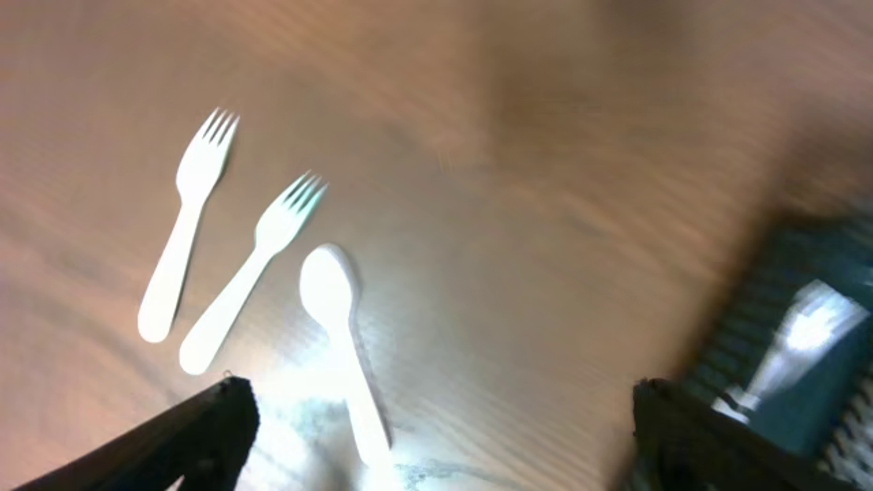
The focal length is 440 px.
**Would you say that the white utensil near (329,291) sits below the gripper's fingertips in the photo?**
no

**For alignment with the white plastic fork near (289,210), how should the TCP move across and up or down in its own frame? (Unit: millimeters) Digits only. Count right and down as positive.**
-105, 42

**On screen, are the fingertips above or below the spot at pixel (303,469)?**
above

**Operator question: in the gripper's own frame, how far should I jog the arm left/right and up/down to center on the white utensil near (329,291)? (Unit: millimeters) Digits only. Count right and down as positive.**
-78, 95

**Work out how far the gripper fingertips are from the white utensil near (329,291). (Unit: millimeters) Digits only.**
232

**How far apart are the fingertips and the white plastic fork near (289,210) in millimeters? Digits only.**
247

